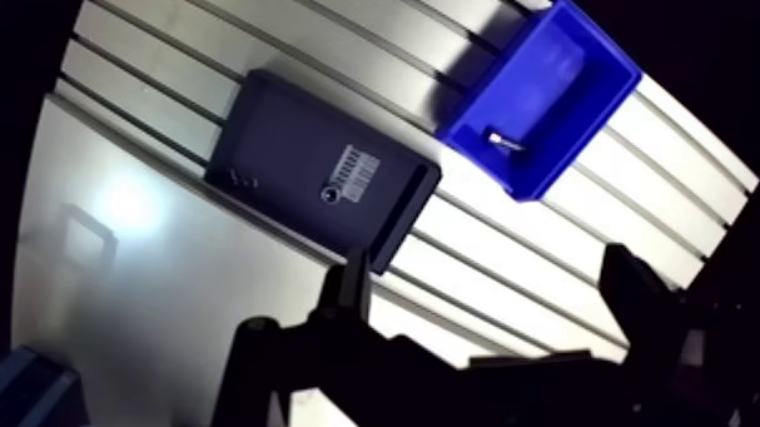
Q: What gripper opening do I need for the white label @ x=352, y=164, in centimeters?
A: roughly 3.6 centimeters
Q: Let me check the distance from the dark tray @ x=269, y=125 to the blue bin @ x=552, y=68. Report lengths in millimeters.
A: roughly 286 millimeters
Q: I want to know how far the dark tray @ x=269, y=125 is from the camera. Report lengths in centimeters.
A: roughly 46.3 centimeters
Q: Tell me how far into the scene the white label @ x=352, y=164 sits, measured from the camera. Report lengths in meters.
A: roughly 0.474 meters
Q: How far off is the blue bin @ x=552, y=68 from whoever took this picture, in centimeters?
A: roughly 44.3 centimeters
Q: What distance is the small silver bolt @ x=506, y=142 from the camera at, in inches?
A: roughly 18.2 inches
